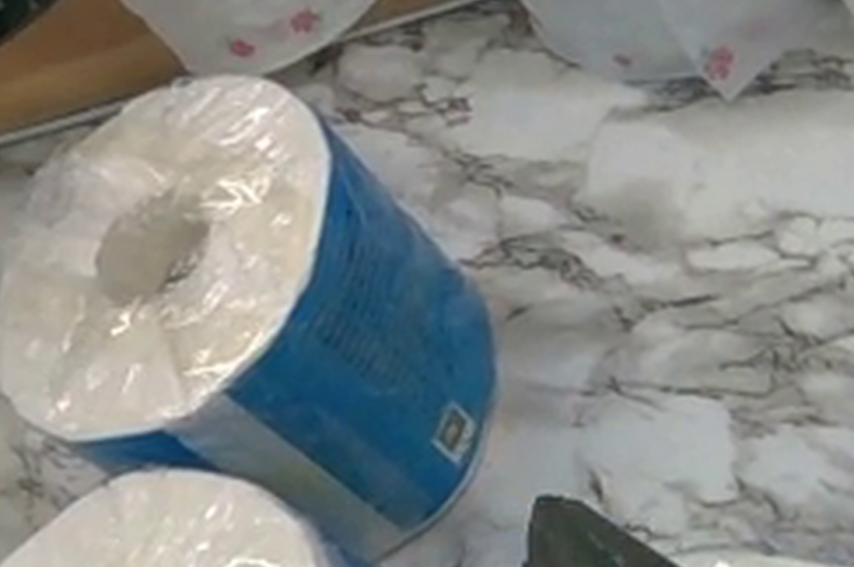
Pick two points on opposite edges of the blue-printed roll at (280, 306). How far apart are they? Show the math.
Actual size ≈ 14.1 cm
Edges: (25, 221), (496, 379)
Apparent size = sqrt((496 - 25)^2 + (379 - 221)^2) = 497 px
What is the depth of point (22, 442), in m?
0.506
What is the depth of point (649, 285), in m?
0.392
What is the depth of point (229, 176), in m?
0.352
